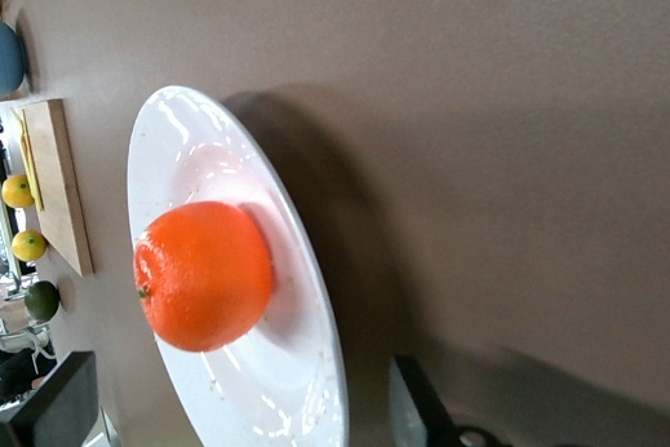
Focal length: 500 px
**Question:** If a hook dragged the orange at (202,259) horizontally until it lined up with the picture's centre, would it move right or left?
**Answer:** right

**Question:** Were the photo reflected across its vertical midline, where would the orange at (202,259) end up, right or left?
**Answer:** right

